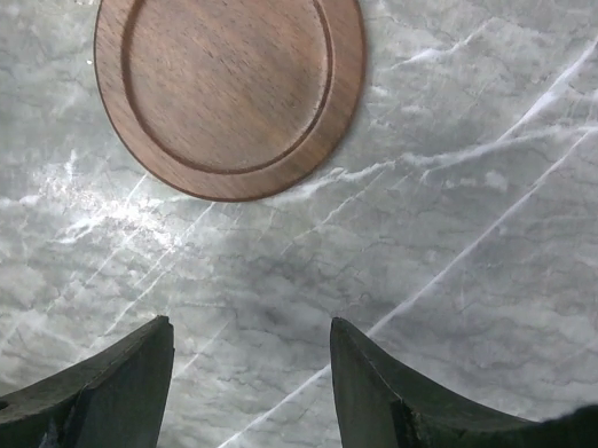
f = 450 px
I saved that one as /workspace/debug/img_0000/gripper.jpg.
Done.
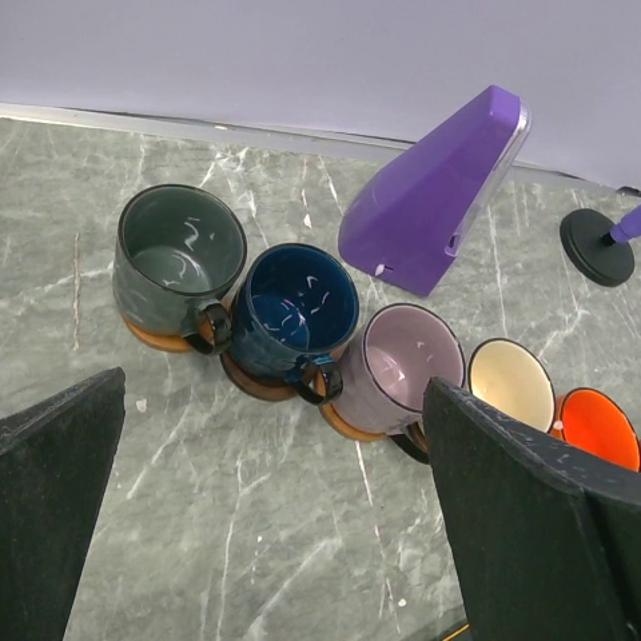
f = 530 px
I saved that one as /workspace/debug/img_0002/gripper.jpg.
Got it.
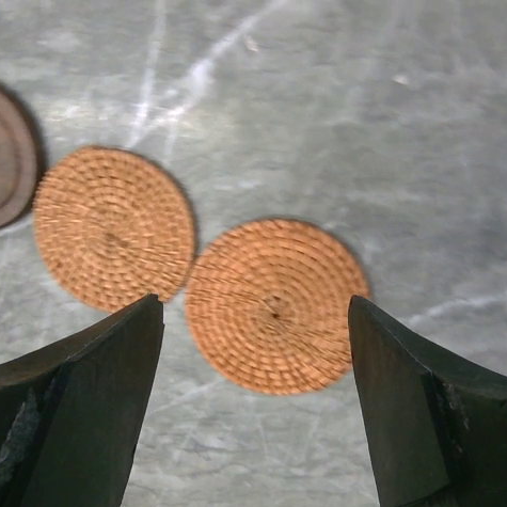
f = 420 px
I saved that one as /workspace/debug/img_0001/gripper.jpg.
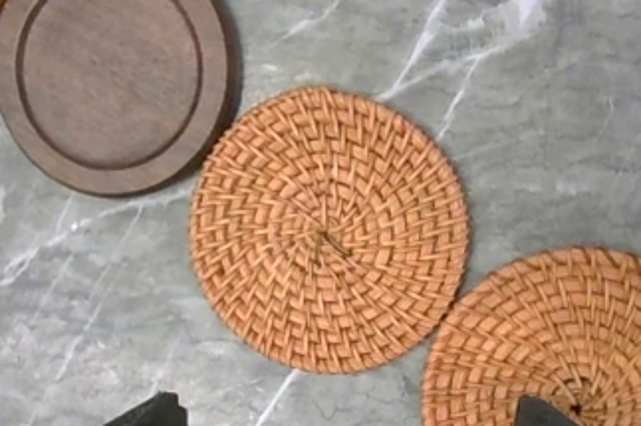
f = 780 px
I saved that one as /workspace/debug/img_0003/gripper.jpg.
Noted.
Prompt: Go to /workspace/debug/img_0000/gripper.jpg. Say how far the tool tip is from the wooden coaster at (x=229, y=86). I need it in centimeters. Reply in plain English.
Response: Straight-line range from the fingertips to the wooden coaster at (x=229, y=86): 8 centimeters.

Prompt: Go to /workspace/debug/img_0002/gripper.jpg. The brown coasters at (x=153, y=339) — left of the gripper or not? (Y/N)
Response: Y

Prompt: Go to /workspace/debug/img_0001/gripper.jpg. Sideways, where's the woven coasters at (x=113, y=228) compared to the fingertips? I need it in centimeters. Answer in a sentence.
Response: The left-right offset of the woven coasters at (x=113, y=228) with respect to the end effector is 8 centimeters left.

